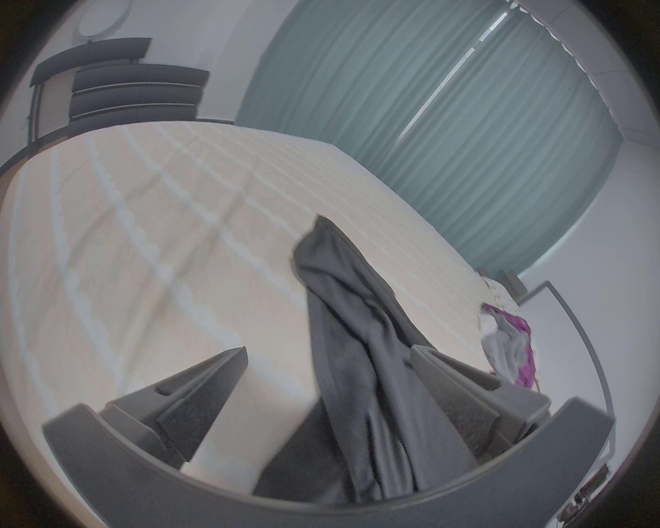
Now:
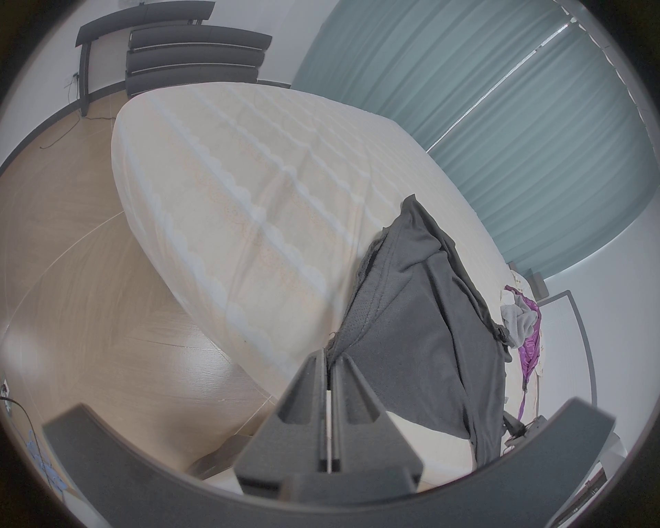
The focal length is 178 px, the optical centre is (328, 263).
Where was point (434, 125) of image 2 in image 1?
[377, 142]
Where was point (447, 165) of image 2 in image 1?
[396, 182]
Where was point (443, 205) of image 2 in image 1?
[387, 230]
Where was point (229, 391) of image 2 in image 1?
hidden
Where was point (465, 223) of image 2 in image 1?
[422, 245]
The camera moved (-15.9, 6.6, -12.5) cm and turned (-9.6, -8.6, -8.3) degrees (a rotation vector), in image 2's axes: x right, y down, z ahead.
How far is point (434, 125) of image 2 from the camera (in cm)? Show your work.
Match in image 1: (377, 142)
Lens distortion: too large to triangulate
Depth ≈ 108.9 cm
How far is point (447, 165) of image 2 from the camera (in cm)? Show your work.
Match in image 1: (396, 182)
Lens distortion: too large to triangulate
Depth ≈ 121.8 cm
